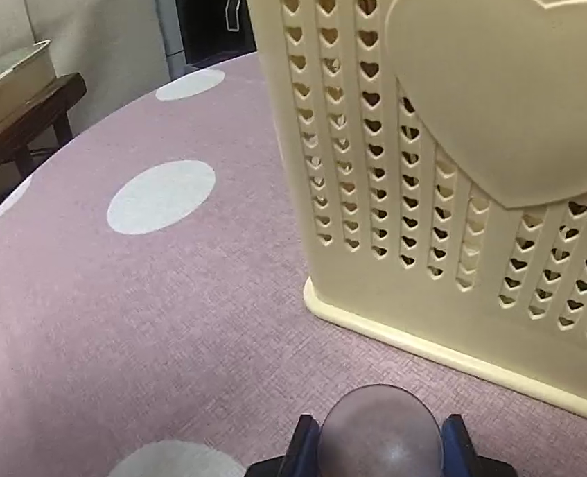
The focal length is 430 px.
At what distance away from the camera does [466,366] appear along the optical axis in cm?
12.6

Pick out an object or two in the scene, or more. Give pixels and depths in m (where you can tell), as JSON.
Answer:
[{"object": "grey metal spoon", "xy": [383, 469], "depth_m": 0.103}, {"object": "wooden stool", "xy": [7, 133]}, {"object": "basket", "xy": [546, 101], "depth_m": 0.064}]

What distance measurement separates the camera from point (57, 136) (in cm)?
51.9

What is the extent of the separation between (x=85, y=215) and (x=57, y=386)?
0.122m

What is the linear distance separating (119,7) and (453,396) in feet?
3.445

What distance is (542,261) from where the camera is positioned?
88 mm

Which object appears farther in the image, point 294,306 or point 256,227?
point 256,227

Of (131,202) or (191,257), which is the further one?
(131,202)

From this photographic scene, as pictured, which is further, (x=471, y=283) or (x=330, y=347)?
(x=330, y=347)

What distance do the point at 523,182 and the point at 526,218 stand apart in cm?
1.1

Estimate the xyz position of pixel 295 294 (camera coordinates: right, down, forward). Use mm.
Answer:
(1, 22, 168)

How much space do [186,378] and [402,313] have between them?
0.263ft

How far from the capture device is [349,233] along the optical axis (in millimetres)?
124

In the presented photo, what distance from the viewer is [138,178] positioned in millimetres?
264

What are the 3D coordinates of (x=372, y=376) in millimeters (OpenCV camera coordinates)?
(26, 46, 134)

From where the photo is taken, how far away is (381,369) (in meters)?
0.136

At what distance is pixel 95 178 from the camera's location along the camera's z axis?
28.0 centimetres

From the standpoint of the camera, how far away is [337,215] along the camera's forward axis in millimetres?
121
